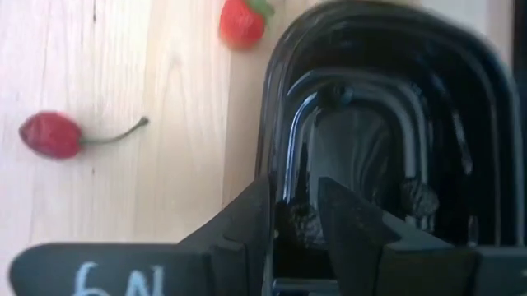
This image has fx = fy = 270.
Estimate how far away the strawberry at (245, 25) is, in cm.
15.5
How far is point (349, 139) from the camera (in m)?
0.179
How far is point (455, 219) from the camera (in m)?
0.177
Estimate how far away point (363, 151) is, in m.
0.182
